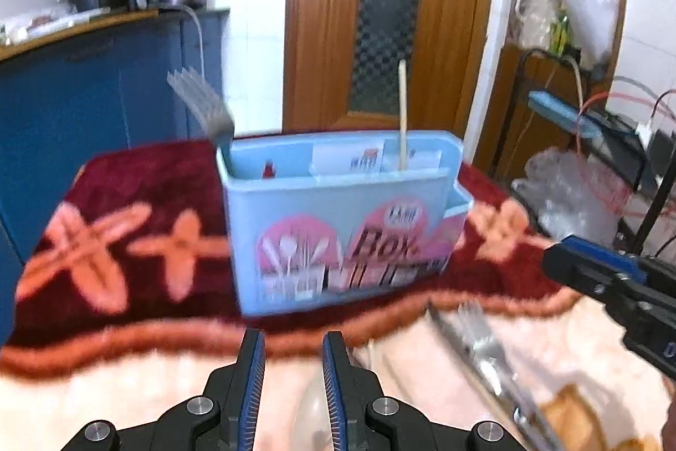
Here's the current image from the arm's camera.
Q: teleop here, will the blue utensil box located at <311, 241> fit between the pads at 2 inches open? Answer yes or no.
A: No
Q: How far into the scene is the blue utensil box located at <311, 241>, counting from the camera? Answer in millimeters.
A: 211 millimeters.
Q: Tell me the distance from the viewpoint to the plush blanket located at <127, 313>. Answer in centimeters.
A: Around 23.5 centimeters.
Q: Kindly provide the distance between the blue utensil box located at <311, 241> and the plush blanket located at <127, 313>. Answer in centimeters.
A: They're about 15.0 centimeters apart.
